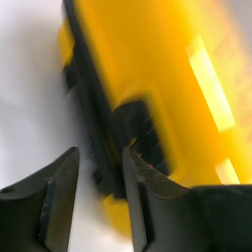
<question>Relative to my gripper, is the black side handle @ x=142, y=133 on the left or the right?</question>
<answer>right</answer>
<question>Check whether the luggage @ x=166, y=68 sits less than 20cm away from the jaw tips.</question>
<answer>yes</answer>
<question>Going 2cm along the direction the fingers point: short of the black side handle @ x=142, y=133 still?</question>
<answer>yes</answer>
